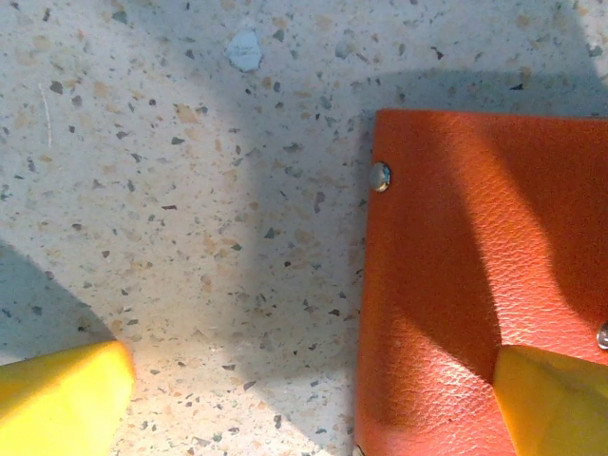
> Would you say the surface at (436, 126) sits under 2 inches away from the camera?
no
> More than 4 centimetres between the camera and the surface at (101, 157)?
yes
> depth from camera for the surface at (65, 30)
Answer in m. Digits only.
0.075
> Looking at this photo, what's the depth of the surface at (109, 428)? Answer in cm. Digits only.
8.7
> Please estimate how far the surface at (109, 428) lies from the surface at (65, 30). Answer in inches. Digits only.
3.5
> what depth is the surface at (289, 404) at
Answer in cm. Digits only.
10.1
